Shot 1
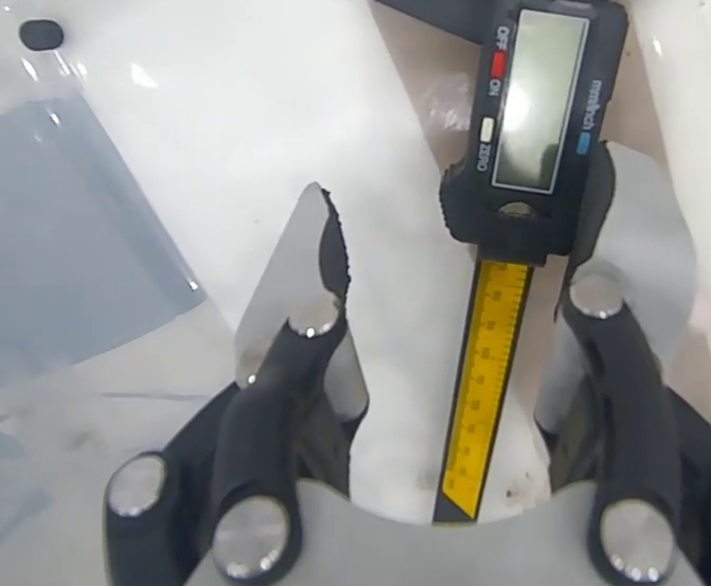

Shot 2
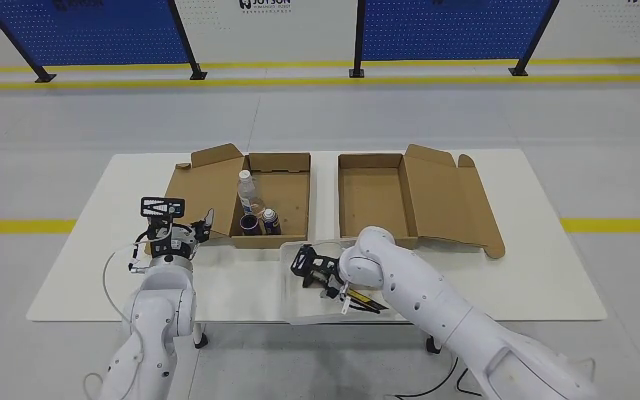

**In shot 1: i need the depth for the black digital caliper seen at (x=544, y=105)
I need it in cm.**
10.0 cm

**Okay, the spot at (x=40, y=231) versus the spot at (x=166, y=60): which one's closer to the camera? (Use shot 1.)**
the spot at (x=166, y=60)

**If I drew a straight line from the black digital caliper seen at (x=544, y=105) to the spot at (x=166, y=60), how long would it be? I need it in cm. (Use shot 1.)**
9.6 cm

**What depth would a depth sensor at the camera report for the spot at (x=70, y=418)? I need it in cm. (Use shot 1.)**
21.2 cm

